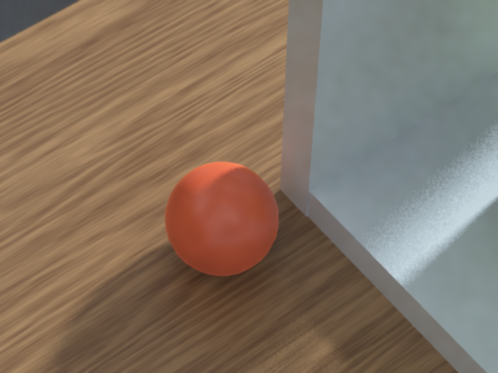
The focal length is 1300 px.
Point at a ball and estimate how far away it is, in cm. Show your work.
Pixel: (222, 218)
Edge pixels: (165, 218), (278, 218)
Size in the image = 278 − 165 = 113 px
Actual size ≈ 3.9 cm
Distance = focal length × actual size / size in the image = 1300 × 3.9 / 113 = 44.9 cm
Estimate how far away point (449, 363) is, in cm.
44.6
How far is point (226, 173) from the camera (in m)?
0.44
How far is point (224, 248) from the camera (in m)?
0.44
